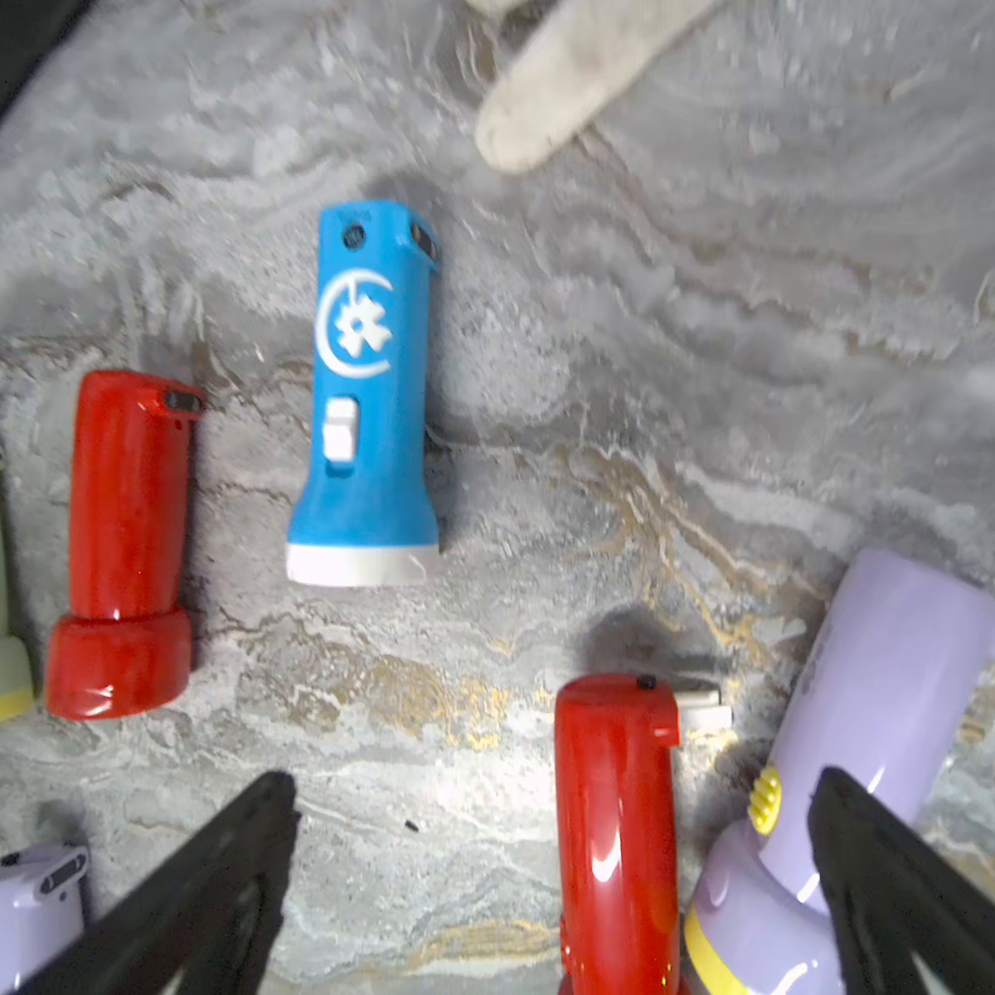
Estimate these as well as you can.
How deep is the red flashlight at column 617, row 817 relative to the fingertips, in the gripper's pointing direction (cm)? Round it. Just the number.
4

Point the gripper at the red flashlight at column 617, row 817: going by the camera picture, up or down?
down

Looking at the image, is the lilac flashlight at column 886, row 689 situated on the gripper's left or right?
right

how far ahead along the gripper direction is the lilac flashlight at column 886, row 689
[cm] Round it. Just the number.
4

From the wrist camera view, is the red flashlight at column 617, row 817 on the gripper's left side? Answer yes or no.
no

